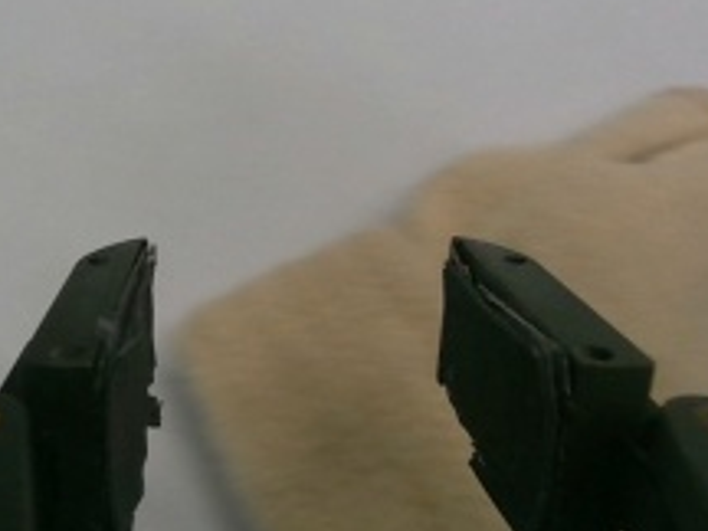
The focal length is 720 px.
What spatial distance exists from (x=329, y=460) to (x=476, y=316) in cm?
5.8

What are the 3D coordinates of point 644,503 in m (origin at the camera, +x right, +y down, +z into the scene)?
(0.027, 0.022, 0.072)

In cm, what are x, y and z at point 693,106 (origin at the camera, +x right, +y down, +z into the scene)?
(9.0, -4.3, 20.8)

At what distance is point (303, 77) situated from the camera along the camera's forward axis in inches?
7.81

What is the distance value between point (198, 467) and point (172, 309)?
37mm

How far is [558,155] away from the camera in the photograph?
192 mm

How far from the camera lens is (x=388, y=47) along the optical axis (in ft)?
0.69

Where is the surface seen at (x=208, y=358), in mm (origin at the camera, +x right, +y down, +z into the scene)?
(-31, 20, 148)

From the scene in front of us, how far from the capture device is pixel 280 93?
7.63 inches

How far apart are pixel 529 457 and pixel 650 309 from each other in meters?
0.10

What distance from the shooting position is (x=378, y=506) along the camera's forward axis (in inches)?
5.16

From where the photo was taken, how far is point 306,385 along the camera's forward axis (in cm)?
14.6

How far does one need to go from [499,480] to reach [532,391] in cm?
1.4

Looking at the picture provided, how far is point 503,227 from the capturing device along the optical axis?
0.18 metres

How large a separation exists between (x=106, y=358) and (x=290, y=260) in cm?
10.0

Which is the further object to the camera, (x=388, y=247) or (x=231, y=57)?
(x=231, y=57)

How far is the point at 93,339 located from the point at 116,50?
14.4 centimetres

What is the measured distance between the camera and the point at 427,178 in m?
0.19

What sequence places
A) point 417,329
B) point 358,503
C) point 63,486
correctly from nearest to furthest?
point 63,486, point 358,503, point 417,329

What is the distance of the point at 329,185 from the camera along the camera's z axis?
0.18 metres

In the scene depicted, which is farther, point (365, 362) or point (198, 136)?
point (198, 136)

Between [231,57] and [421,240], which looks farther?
[231,57]

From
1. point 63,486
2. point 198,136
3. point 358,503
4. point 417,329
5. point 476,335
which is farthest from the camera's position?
point 198,136
